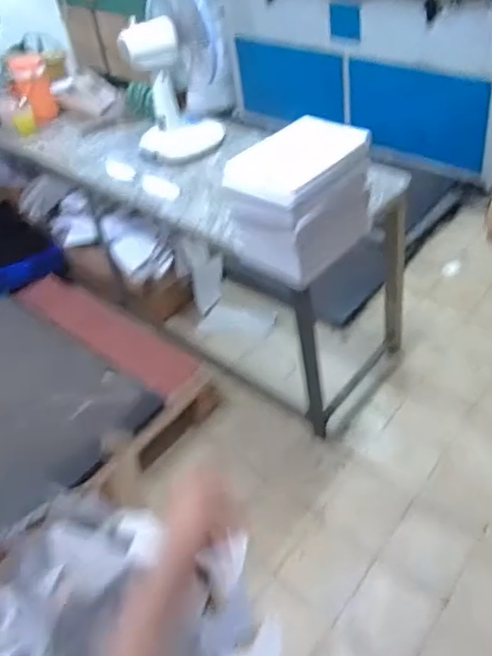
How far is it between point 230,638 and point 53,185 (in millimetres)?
1918

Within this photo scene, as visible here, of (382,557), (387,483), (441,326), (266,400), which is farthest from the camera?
(441,326)

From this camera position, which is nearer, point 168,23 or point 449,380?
point 168,23

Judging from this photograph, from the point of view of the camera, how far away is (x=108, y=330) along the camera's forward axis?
2300 mm

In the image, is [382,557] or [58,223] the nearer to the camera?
[382,557]

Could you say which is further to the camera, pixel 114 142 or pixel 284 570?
pixel 114 142

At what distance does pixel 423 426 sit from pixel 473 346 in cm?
41.3

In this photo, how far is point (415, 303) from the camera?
7.653 ft

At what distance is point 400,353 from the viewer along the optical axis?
210.5 centimetres

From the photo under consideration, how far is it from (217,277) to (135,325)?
376mm

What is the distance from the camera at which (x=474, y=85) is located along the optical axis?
2.48 metres

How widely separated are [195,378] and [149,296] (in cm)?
42.5

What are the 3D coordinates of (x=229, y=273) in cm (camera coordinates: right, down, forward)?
(-6.4, -24.1, 239.8)

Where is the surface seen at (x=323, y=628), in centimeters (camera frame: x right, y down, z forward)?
(20.5, 75.2, 152.6)

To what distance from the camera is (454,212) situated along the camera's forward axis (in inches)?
102.86

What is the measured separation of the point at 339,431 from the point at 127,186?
1.06 metres

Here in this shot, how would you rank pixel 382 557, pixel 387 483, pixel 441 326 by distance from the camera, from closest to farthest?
pixel 382 557
pixel 387 483
pixel 441 326

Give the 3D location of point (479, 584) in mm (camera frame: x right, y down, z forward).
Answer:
(612, 659, 1503)

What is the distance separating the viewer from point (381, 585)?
156.2 centimetres

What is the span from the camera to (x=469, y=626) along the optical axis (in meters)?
1.44

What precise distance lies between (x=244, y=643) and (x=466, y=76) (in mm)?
2533

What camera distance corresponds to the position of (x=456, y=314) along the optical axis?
7.272 feet

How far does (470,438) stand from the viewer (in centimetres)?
183.2
